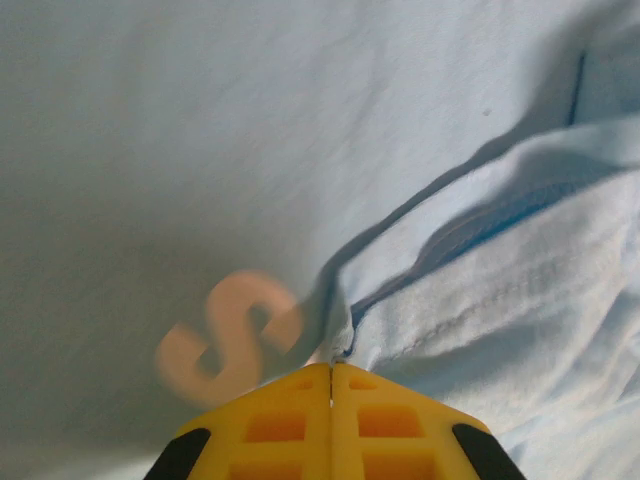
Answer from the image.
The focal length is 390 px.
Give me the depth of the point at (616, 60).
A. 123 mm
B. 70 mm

A

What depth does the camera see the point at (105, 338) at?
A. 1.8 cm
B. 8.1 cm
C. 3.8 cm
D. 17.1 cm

B

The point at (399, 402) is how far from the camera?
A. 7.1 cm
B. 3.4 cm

A

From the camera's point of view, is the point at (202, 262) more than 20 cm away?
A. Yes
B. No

B

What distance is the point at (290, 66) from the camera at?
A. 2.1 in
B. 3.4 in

B

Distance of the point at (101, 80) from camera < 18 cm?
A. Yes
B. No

A

